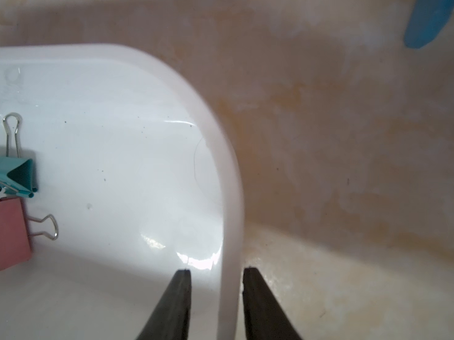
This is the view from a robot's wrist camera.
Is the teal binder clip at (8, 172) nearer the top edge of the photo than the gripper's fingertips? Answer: yes
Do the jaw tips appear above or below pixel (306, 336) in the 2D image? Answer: above
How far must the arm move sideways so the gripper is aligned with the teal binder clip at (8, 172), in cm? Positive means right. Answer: -15.8
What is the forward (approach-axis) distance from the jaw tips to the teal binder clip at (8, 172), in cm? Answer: 7.7
